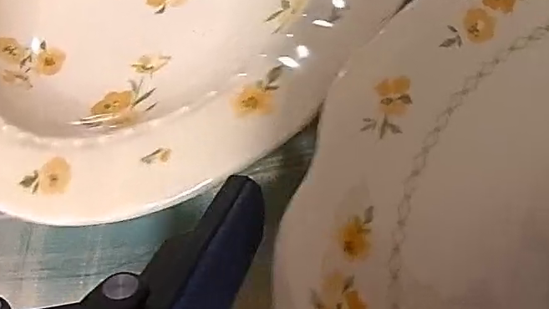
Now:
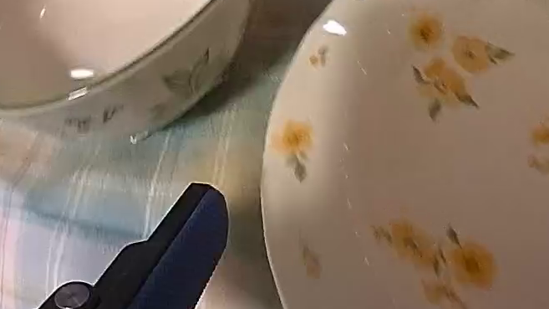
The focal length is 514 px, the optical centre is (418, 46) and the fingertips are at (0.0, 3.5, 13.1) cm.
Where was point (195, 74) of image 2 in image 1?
out of view
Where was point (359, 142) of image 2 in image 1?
out of view
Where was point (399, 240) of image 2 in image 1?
[0, 47]
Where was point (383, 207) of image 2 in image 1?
out of view
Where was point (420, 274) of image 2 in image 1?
[6, 66]
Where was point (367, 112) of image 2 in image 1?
out of view
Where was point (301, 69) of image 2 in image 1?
out of view
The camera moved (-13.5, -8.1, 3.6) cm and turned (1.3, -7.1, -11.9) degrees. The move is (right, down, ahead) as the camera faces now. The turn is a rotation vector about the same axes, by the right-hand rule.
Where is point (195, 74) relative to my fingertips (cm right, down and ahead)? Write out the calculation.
Same point in image 1: out of view, so can't triangulate
Depth ≈ 13.3 cm
Right of the camera ≈ -6.2 cm
Down from the camera ≈ 0.8 cm
From the fingertips = (right, down, depth) − fingertips = (-6.2, 0.8, 13.3) − (0.0, 3.5, 13.1) = (-6.2, -2.7, 0.2) cm
Between the fingers? no
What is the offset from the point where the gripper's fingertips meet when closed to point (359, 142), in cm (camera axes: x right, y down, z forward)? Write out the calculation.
Same point in image 1: out of view, so can't triangulate
Depth ≈ 14.3 cm
Right of the camera = (x − centre x) × depth ÷ focal length = (359 − 418) × 14.3 ÷ 514 = -1.6 cm
Down from the camera = (y − centre y) × depth ÷ focal length = (142 − 46) × 14.3 ÷ 514 = 2.7 cm
From the fingertips = (right, down, depth) − fingertips = (-1.6, 2.7, 14.3) − (0.0, 3.5, 13.1) = (-1.6, -0.8, 1.2) cm
Between the fingers? maybe
